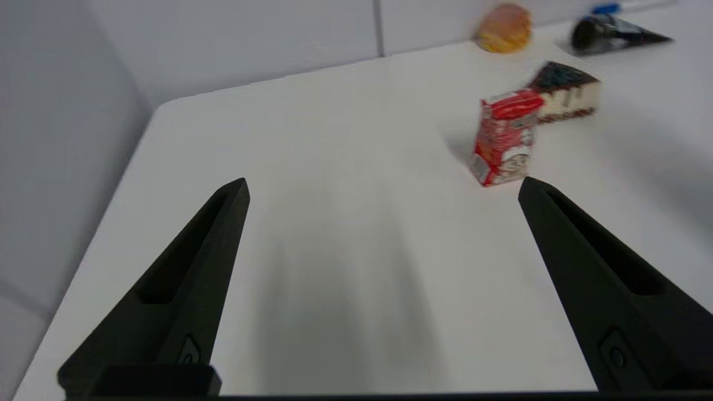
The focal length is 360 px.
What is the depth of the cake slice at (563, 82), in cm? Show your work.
True size ≈ 6.2 cm
Opposite edges: (560, 63), (570, 118)
Apparent size = √((570 - 560)² + (118 - 63)²) = 56 px
Distance from the camera = focal length × true size / apparent size = 360 × 6.2 / 56 = 39.9 cm
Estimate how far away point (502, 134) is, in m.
0.312
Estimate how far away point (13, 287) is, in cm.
29.4
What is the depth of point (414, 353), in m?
0.251
